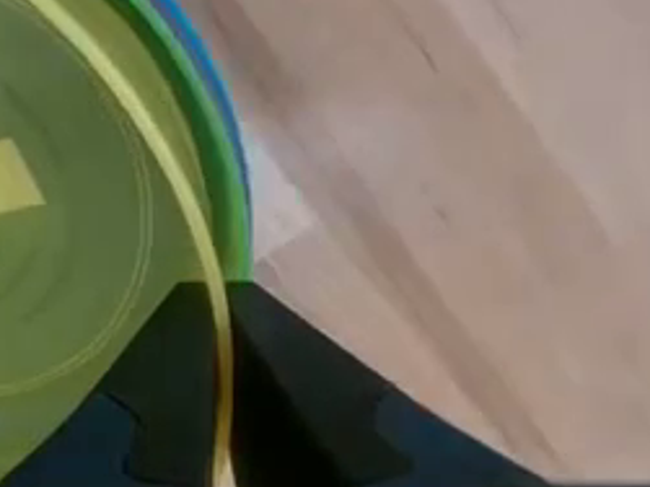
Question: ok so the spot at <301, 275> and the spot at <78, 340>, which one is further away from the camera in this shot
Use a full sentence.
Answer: Given the spot at <301, 275> and the spot at <78, 340>, the farther one from the lens is the spot at <301, 275>.

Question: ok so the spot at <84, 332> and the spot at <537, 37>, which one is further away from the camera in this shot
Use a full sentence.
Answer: Given the spot at <84, 332> and the spot at <537, 37>, the farther one from the lens is the spot at <537, 37>.

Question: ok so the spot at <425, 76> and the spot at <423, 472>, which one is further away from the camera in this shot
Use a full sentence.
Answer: Given the spot at <425, 76> and the spot at <423, 472>, the farther one from the lens is the spot at <425, 76>.

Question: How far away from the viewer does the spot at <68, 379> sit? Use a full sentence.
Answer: Along the camera's viewing axis, the spot at <68, 379> is 5.5 inches out.

